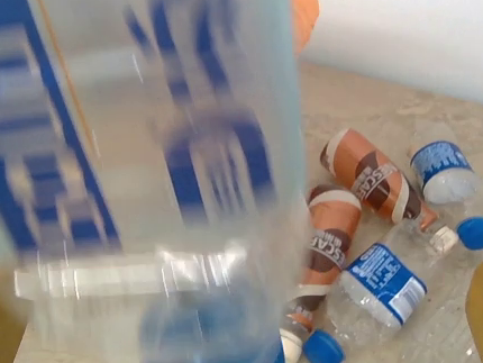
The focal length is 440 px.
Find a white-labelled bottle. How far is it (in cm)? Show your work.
Position in the image: (447, 180)
Edge pixels: (415, 174), (460, 149)
Span in pixels = √((460 − 415)² + (174 − 149)²) = 51 px
True span ≈ 5.6 cm
Distance from the camera = focal length × true span / span in pixels = 440 × 5.6 / 51 = 48.3 cm
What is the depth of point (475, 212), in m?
0.48
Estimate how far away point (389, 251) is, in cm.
39.8
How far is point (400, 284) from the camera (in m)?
0.38
